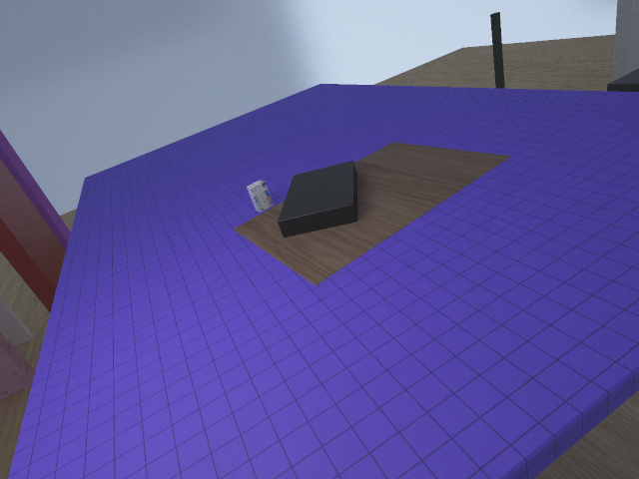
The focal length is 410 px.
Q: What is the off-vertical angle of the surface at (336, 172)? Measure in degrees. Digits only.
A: 90
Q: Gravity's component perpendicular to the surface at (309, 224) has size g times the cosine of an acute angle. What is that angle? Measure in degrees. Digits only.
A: 90
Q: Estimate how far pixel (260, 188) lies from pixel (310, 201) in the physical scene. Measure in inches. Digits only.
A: 5.3
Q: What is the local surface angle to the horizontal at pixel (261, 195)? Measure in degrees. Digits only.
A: 90
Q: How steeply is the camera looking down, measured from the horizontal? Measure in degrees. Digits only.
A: 29
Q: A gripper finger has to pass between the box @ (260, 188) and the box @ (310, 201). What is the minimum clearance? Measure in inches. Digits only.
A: 1.7
